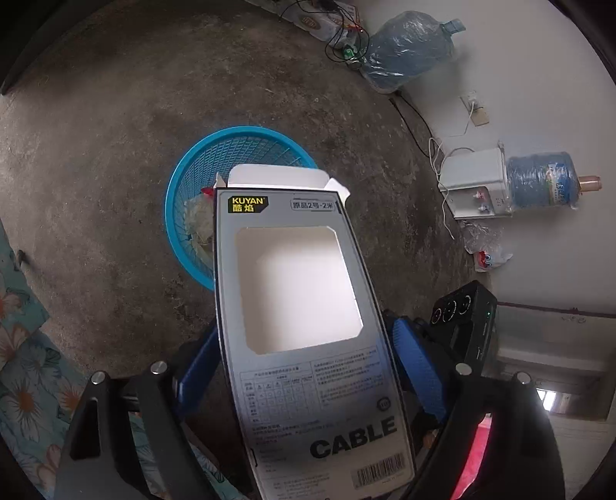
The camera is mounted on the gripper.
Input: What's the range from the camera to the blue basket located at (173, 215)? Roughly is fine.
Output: 27 cm.
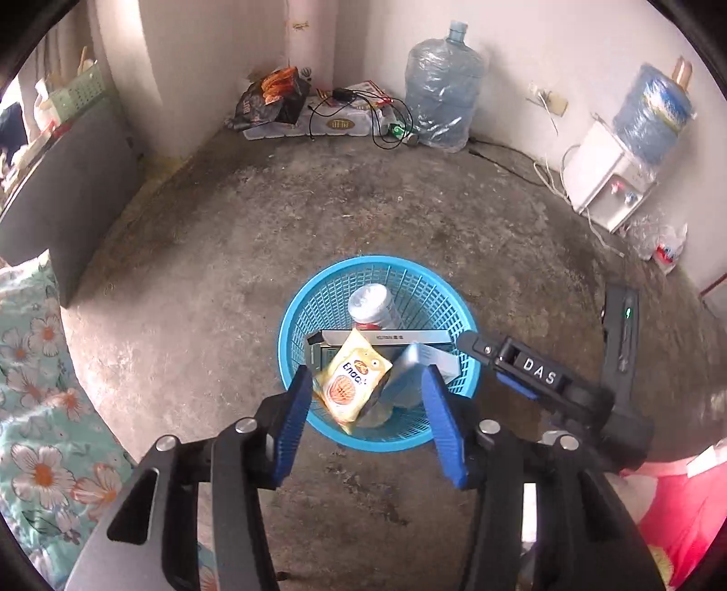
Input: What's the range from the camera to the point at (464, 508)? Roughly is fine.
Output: 42 cm.
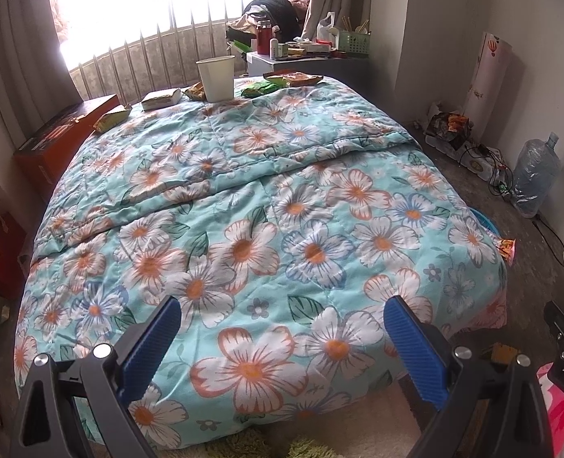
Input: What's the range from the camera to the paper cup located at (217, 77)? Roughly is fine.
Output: 36 cm.
